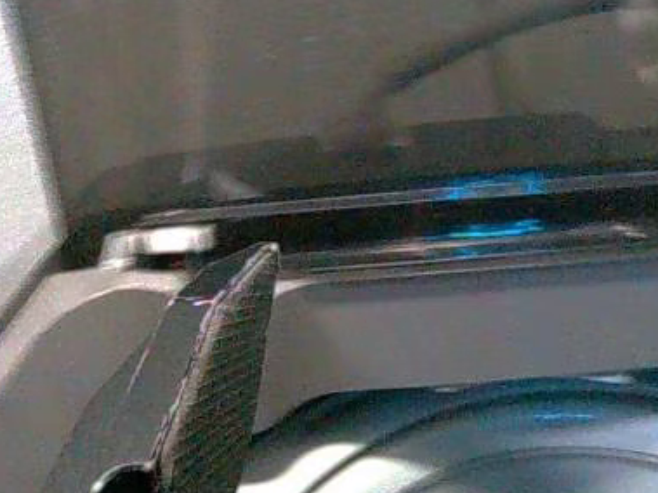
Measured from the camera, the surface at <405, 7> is 11in away.
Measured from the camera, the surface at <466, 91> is 12in away.
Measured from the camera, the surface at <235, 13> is 12in away.
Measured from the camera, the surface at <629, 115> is 12in away.
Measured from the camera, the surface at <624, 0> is 11in away.
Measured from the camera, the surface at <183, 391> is 3in away.
